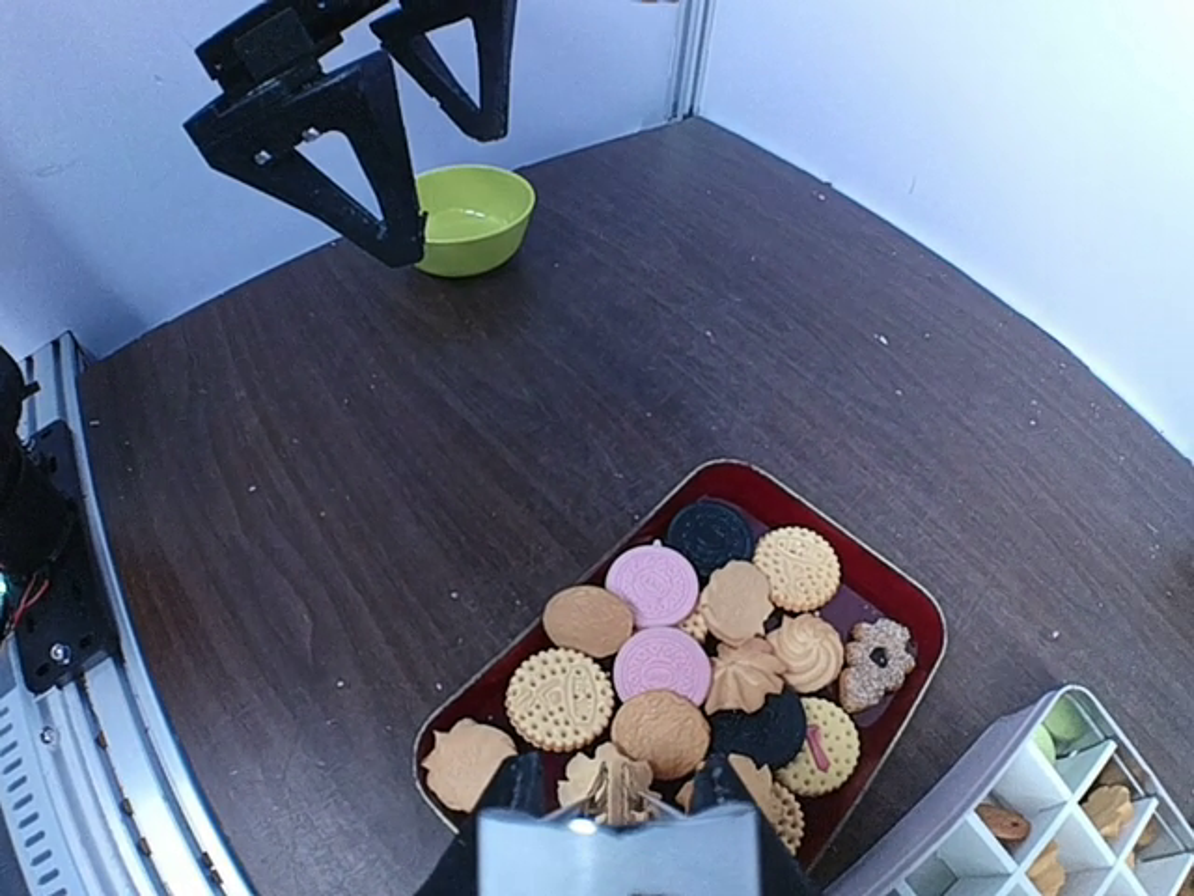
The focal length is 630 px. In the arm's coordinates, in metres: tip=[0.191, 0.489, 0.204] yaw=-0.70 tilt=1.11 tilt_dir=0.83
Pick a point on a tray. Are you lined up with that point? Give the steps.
Tray: at (877, 588)
Where the gripper would land, going straight down: (588, 848)
Error right in the image ≈ 0.155 m
Error up in the image ≈ 0.122 m
Image right, in the arm's axes = (cos(yaw), sin(yaw)) = (cos(-0.70), sin(-0.70)) = (0.765, -0.644)
Image up, in the arm's axes = (-sin(yaw), cos(yaw)) = (0.644, 0.765)
Move = error right × image right + error up × image up = 0.155 × (0.765, -0.644) + 0.122 × (0.644, 0.765) = (0.197, -0.006) m
Goal = tip + move = (0.191, 0.489) + (0.197, -0.006) = (0.388, 0.483) m
Distance to move = √(0.197² + (-0.006)²) = 0.197 m
Lined up (within 0.02 m)? 0.197 ≥ 0.02, so no
